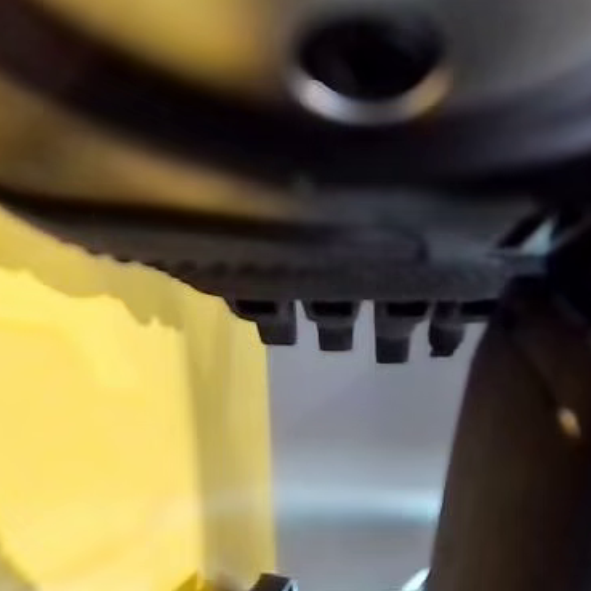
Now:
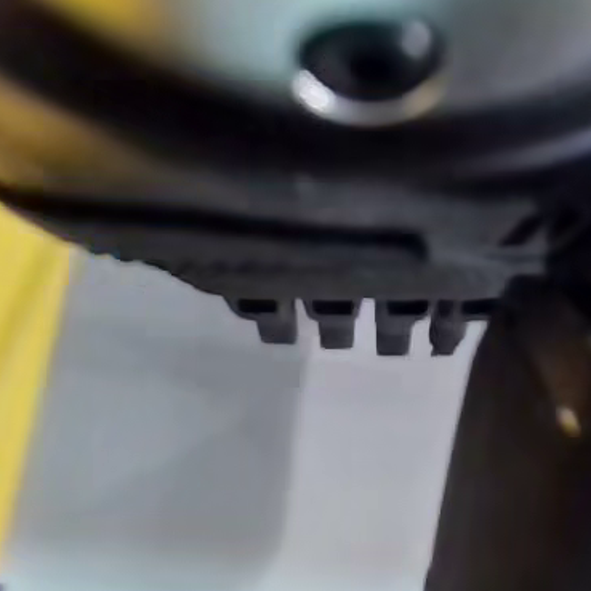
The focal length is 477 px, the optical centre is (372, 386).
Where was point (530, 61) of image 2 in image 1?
moved
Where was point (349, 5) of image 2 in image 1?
moved
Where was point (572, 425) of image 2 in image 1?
on the gripper
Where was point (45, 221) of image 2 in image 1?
on the gripper
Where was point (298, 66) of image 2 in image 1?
moved
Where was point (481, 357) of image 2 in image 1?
on the gripper
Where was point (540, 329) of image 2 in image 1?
on the gripper
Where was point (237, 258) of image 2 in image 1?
on the gripper
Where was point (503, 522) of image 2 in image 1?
on the gripper
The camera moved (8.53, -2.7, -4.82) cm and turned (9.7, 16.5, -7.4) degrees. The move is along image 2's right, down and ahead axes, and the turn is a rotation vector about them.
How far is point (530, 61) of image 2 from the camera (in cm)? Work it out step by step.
Match in image 1: it moved, so can't triangulate
Depth ≈ 4.4 cm
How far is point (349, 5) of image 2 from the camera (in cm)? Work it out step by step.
Match in image 1: it moved, so can't triangulate
Depth ≈ 4.2 cm
